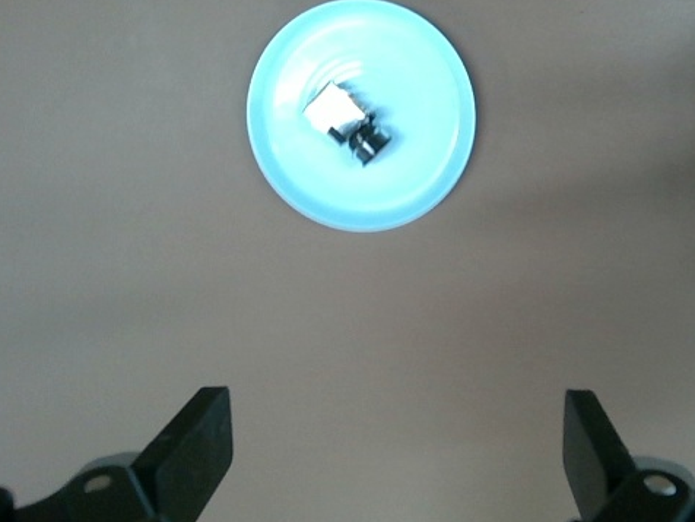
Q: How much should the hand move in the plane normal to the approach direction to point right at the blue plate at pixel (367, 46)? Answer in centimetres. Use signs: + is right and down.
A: [-4.2, -16.4]
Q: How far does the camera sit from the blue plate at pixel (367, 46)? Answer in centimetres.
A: 45.2
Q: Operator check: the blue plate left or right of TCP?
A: left
